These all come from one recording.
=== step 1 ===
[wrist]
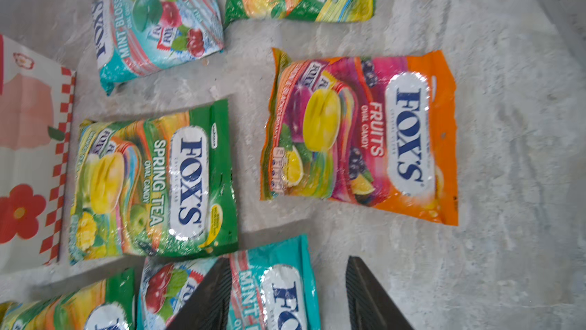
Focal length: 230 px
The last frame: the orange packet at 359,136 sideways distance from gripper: Right by 0.064 meters
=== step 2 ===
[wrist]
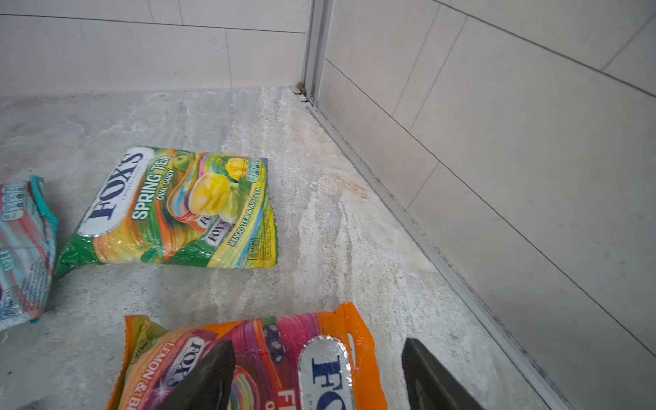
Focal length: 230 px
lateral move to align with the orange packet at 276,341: Left by 0.026 meters
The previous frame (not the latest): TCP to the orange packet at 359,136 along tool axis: 0.116 meters
